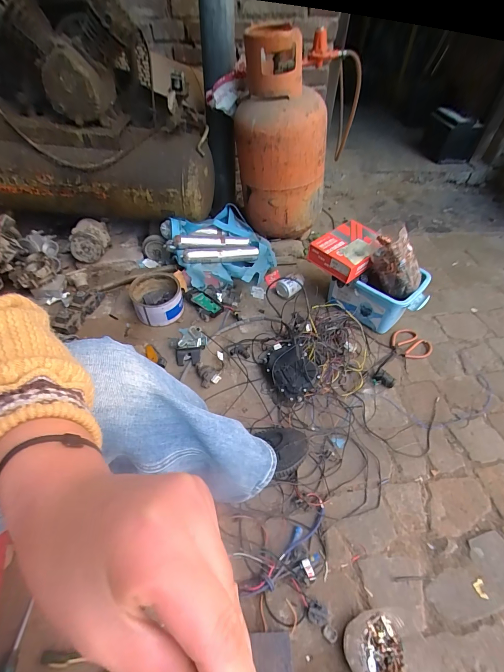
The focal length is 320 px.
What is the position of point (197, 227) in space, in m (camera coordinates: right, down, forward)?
(-0.193, -0.386, 1.140)

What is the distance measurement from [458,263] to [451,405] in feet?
2.38

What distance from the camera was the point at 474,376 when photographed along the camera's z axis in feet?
2.92

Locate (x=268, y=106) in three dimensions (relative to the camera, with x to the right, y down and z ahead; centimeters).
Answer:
(5.2, -70.1, 97.7)

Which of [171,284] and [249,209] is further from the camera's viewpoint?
[249,209]

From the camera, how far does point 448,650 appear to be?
0.53 m

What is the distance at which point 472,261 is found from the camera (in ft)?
4.21

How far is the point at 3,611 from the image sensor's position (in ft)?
1.78

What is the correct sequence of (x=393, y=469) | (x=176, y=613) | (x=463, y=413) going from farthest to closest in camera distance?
(x=463, y=413) > (x=393, y=469) > (x=176, y=613)

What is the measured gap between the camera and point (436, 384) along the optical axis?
87.1 centimetres

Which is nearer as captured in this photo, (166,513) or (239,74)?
(166,513)

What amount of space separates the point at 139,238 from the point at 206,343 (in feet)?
2.06

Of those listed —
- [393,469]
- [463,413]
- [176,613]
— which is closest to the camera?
[176,613]

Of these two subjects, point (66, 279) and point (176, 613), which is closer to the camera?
point (176, 613)

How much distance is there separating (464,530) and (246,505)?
44.3 centimetres

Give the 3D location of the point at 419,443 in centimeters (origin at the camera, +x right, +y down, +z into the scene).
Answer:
(39.5, 25.4, 75.8)

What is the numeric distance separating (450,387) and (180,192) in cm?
97.7

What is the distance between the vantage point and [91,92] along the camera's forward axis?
2.691 ft

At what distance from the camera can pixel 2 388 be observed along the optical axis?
0.690 ft

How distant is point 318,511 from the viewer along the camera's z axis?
65.6 cm

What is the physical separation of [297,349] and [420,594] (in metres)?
0.54

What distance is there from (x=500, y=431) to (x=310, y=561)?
0.57 metres

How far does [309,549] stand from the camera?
2.004 ft
